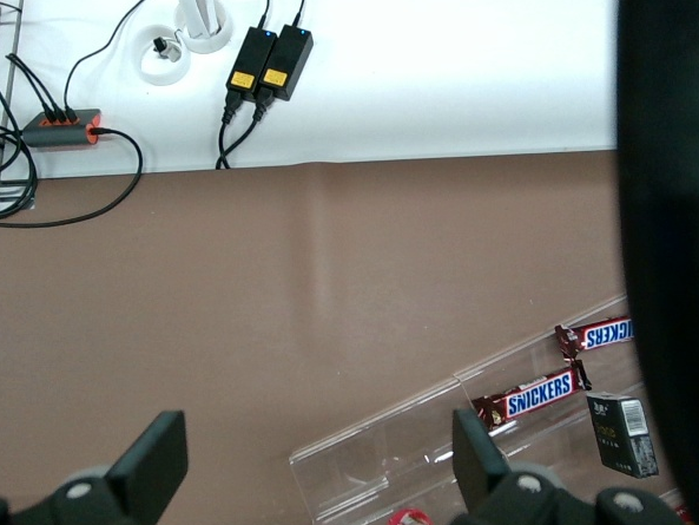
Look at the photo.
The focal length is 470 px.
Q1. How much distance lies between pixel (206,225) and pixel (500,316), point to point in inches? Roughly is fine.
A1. 16 inches.

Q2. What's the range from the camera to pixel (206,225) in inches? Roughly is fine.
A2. 25 inches.

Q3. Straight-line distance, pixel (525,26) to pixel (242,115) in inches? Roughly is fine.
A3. 17 inches.

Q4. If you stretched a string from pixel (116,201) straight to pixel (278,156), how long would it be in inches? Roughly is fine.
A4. 9 inches.

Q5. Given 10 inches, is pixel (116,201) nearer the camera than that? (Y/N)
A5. N.

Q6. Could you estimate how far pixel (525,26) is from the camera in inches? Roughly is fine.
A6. 27 inches.

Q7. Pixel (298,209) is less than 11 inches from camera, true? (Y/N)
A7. N.

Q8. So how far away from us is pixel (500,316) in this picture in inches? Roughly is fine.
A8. 23 inches.

